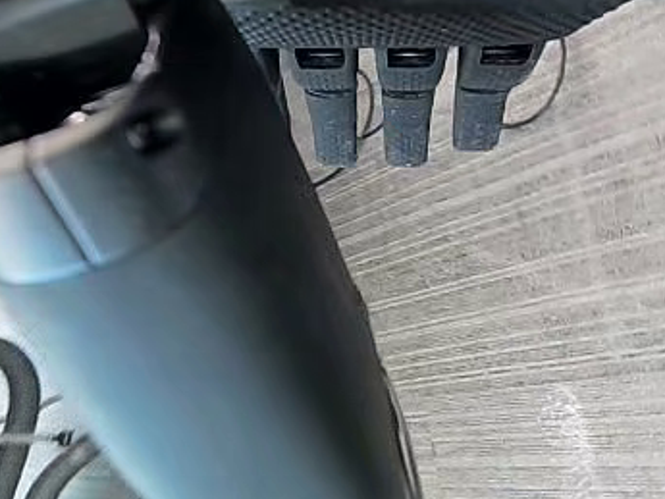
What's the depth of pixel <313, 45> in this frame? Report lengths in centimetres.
Approx. 9.1 centimetres.
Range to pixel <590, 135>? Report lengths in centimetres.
Approx. 63.3 centimetres.
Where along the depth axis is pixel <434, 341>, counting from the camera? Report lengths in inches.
Approx. 30.9 inches.
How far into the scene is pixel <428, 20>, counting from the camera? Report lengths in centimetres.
Approx. 7.6 centimetres.
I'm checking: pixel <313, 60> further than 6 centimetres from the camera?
Yes.
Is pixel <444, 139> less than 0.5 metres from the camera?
No.
